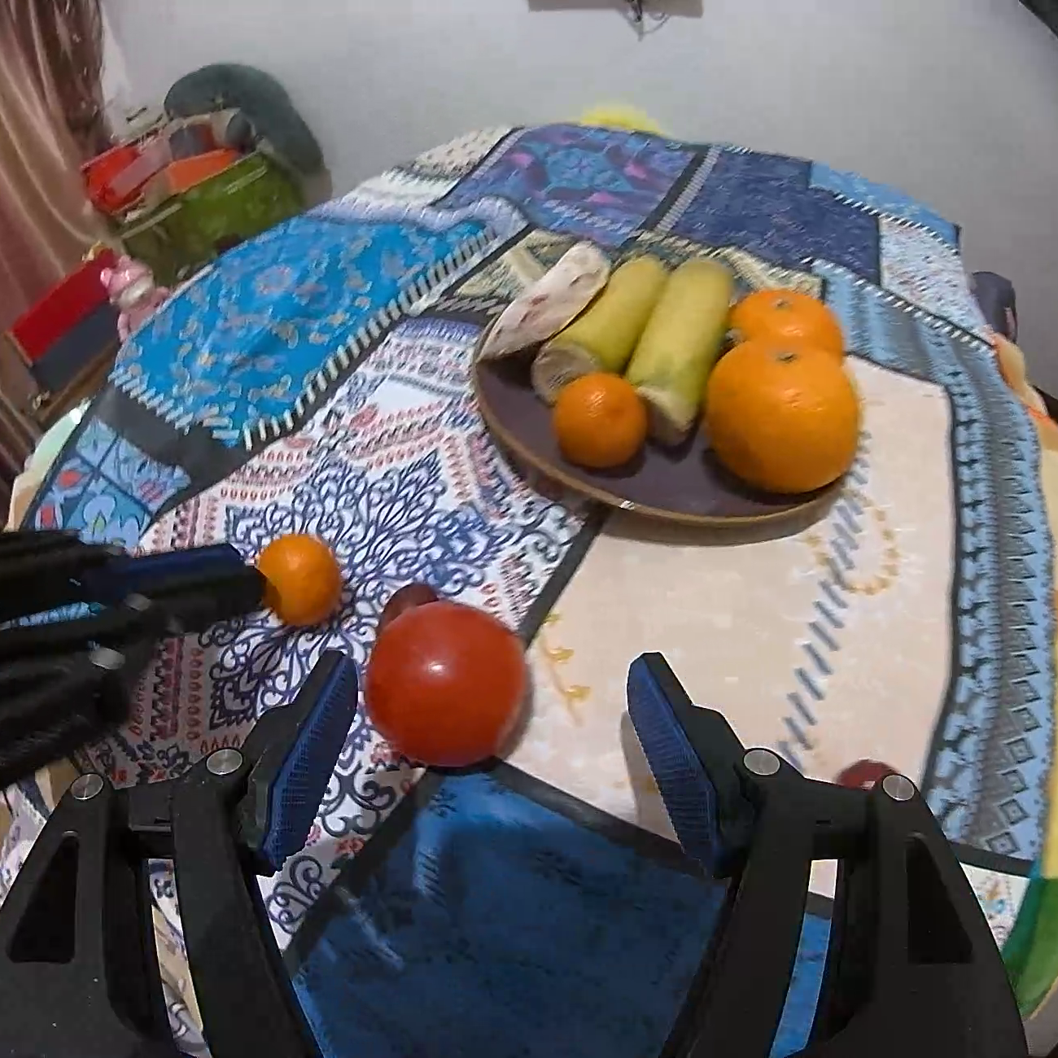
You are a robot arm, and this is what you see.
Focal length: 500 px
The depth at the round red tomato near (446, 684) is 12.7cm.
In this image, the depth of the small loose orange mandarin near (300, 578) is roughly 15.9cm.
The width across the round red tomato near (446, 684) works out to 4.5cm.
The small loose orange mandarin near (300, 578) and the dark round fruit plate near (675, 487) sit about 14.3cm from each other.
